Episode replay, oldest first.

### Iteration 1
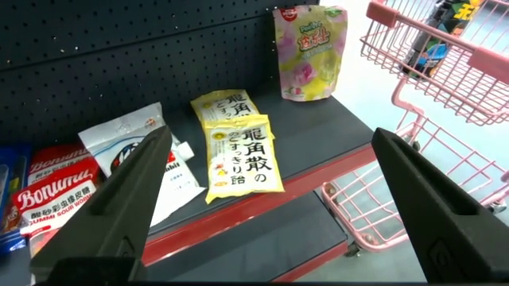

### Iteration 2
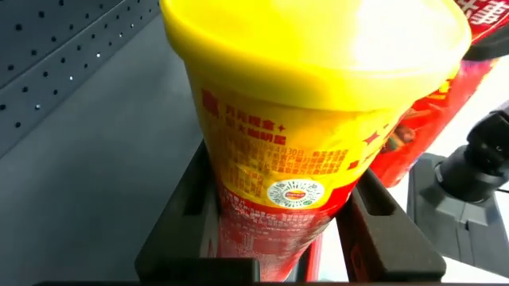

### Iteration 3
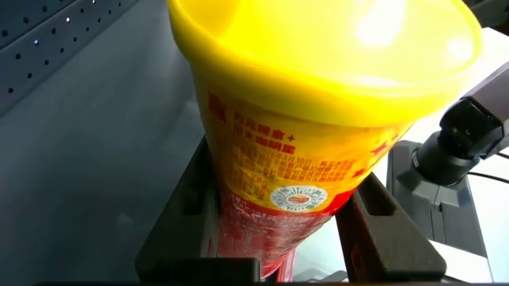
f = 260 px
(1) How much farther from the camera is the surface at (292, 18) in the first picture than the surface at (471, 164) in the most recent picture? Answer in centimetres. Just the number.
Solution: 11.5

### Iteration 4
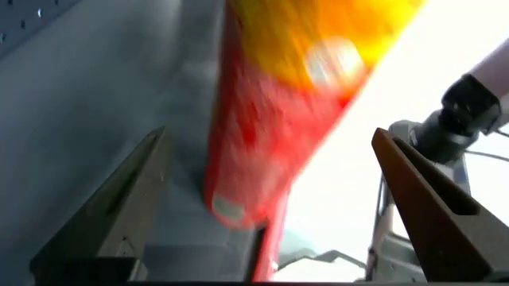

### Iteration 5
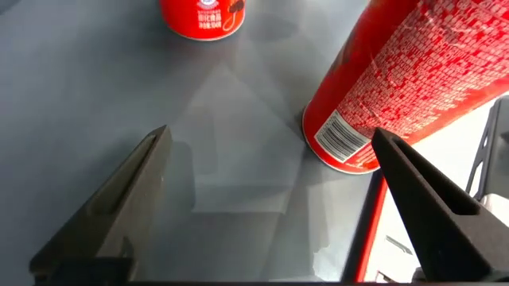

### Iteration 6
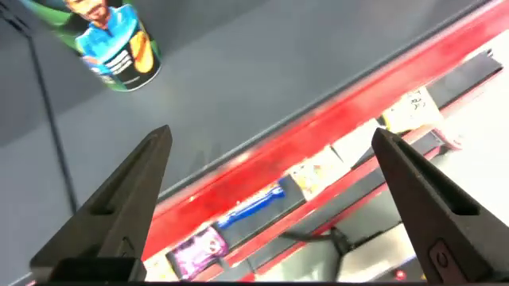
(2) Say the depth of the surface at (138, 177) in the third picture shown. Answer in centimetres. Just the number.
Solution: 24.1
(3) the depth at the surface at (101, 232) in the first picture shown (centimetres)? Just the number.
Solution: 7.3
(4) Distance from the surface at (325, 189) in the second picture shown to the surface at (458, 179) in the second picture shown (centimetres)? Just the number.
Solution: 49.1
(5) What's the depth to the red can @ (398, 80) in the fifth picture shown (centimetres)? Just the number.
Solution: 10.0
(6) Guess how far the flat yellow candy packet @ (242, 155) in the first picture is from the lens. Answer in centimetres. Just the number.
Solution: 47.8
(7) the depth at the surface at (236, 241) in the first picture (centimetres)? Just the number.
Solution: 78.7
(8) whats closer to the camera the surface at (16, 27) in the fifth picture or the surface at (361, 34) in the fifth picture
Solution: surface at (361, 34) in the fifth picture
